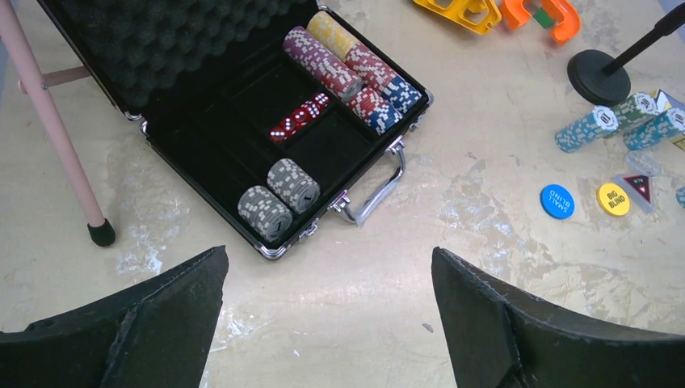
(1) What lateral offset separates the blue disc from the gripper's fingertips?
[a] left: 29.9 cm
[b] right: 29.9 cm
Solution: [b] right: 29.9 cm
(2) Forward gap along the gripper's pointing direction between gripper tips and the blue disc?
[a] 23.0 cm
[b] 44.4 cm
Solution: [a] 23.0 cm
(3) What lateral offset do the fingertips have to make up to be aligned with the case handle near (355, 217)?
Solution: right: 1.8 cm
